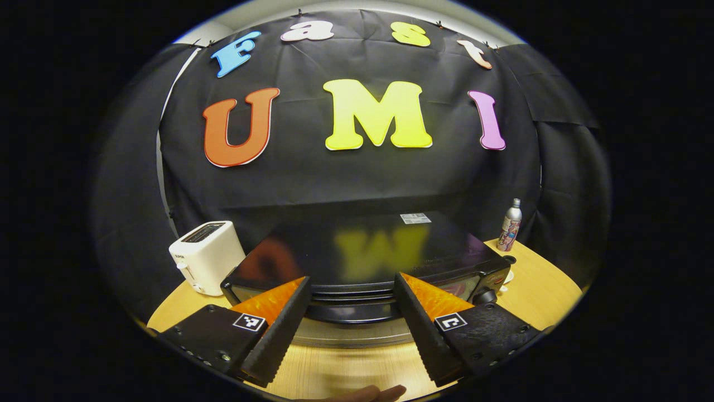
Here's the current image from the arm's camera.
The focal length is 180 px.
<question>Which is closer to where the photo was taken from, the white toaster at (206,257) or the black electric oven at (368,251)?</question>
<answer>The black electric oven is in front.</answer>
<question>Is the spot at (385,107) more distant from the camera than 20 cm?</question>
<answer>yes</answer>
